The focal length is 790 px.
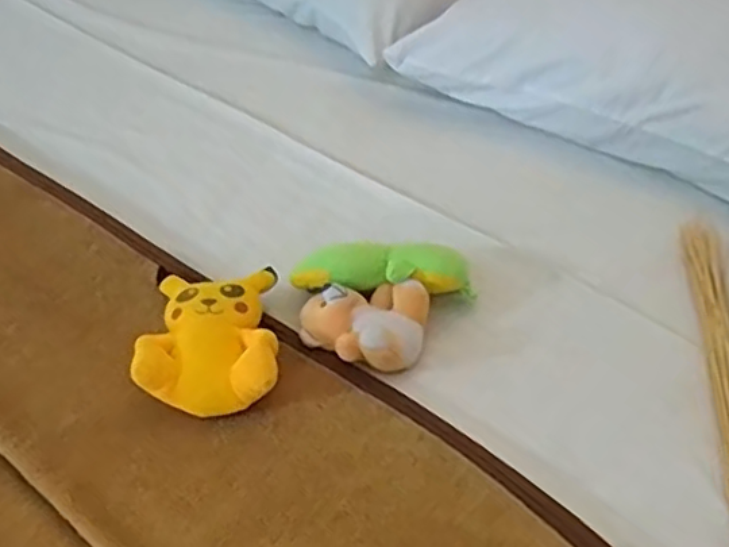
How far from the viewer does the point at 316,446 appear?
2.290 ft

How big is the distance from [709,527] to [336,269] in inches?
15.38

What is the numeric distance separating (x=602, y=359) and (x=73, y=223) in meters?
0.612

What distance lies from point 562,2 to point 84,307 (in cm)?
72.4

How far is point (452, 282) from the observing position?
81.4 cm

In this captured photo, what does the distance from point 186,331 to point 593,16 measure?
2.178 ft

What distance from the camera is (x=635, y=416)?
0.728 metres

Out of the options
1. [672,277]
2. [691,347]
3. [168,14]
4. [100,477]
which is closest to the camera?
[100,477]

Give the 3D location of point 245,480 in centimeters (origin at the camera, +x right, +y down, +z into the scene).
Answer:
(-10.3, 17.8, 66.8)

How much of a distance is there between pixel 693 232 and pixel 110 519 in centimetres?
68.9

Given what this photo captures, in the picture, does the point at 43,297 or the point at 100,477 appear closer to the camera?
the point at 100,477

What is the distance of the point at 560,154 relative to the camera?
108.3 cm

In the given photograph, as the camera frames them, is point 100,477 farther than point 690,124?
No

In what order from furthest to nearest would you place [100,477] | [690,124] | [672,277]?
[690,124]
[672,277]
[100,477]

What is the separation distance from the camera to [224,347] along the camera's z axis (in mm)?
726

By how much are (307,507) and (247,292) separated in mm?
235

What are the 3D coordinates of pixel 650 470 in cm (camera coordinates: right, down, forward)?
(23.7, 16.6, 69.2)

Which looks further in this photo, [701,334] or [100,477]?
[701,334]

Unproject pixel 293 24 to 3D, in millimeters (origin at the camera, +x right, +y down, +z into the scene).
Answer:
(-120, -411, 1321)

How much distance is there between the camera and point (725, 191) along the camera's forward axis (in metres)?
0.955

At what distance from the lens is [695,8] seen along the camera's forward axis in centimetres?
105.5

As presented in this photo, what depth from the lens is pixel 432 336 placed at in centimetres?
80.4

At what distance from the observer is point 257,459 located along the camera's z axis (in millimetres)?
684
